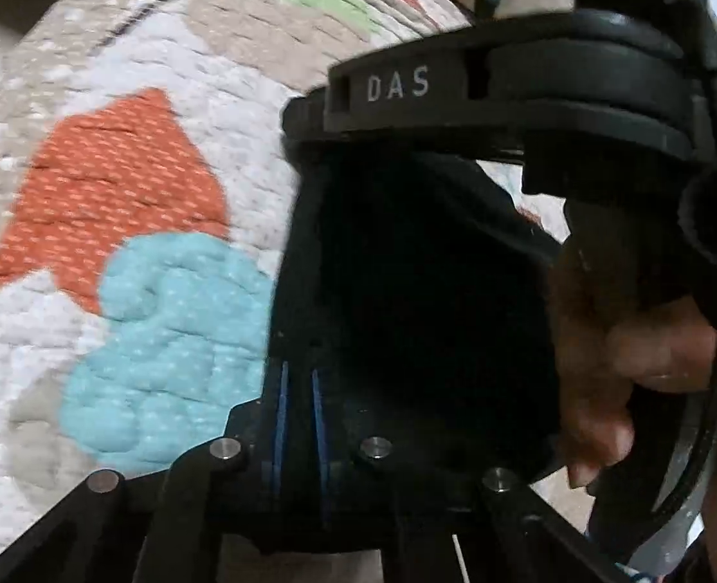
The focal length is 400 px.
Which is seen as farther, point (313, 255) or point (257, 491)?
point (313, 255)

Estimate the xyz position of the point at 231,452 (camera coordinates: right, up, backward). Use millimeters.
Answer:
(-26, -35, -78)

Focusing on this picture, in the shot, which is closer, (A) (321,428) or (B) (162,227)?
(A) (321,428)

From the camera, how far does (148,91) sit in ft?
0.45

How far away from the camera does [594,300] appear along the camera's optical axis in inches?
3.56

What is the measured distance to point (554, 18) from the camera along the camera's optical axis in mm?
46

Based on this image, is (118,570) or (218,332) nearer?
(118,570)

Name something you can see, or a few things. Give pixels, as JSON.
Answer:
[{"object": "black pants", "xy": [417, 296]}]

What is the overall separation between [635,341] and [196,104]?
180 millimetres

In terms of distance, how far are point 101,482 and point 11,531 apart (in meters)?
0.06

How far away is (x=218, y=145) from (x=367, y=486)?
0.14 m

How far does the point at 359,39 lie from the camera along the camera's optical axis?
237 millimetres

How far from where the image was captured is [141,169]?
0.13m

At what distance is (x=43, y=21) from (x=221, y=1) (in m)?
0.12

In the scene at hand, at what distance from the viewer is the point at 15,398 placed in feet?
0.28

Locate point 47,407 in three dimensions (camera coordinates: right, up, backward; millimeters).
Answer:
(-93, -38, -90)

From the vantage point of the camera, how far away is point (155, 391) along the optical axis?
0.370 feet

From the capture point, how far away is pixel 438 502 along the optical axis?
71 millimetres
